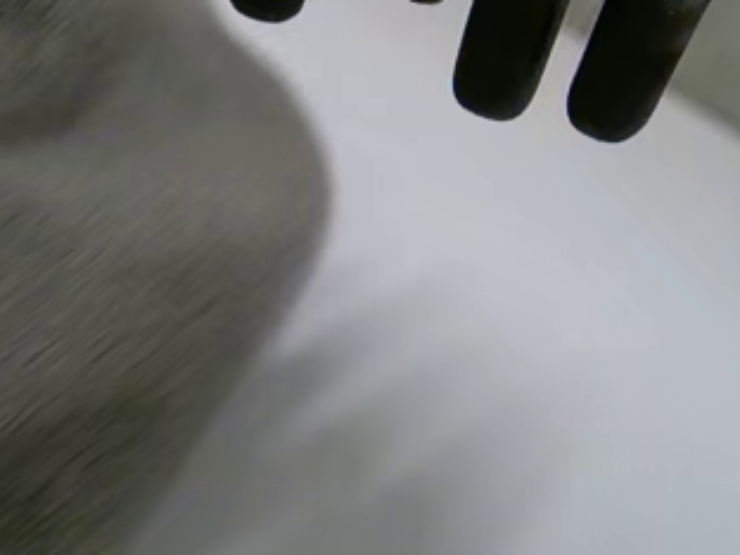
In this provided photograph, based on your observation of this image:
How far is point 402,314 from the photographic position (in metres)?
0.32

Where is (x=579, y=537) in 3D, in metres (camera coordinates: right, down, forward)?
(0.060, 0.075, 0.279)

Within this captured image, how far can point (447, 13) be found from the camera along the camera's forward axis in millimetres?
570

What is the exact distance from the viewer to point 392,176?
386 mm

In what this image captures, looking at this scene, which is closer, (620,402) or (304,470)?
(304,470)

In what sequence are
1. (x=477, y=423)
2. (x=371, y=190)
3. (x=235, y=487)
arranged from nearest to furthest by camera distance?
(x=235, y=487)
(x=477, y=423)
(x=371, y=190)

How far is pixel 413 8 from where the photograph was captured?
0.55m

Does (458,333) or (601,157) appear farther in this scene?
(601,157)

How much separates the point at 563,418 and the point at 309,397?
90 millimetres

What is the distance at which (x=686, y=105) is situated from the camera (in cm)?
60.8

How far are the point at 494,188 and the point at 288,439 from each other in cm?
19.0

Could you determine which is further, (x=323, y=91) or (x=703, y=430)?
(x=323, y=91)

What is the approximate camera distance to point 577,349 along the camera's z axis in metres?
0.35

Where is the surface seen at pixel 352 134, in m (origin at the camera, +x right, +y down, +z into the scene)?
(-0.008, -0.061, 0.400)

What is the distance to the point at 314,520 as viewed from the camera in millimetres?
246

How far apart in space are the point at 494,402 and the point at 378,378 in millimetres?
40

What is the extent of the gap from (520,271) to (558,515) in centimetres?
11.5

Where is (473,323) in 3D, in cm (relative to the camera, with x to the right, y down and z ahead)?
(3.5, 1.6, 33.4)

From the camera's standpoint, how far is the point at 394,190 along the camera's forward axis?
379mm

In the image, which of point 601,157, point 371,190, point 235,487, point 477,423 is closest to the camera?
point 235,487

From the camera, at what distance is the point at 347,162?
38.0cm

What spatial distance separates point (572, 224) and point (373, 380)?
0.524ft

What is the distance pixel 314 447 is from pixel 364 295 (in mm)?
72
